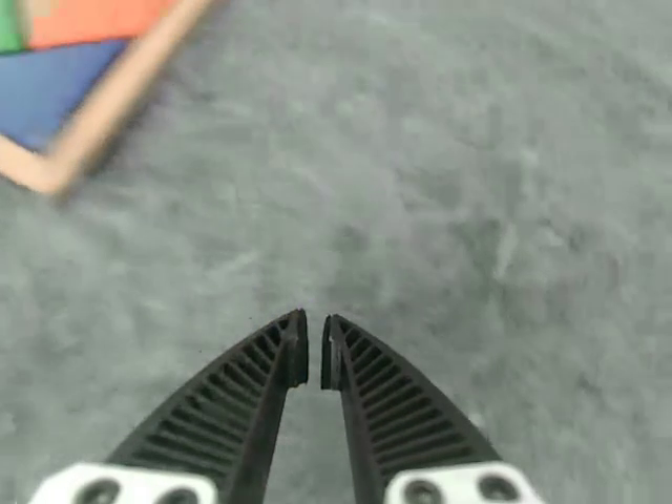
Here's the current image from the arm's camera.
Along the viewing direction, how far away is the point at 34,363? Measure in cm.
14.7 centimetres
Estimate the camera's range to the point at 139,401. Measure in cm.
15.0 centimetres
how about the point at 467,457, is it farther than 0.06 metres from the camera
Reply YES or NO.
YES
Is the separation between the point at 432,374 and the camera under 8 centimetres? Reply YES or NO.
NO
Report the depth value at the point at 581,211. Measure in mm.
198 millimetres
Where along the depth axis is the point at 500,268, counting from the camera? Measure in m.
0.185 metres
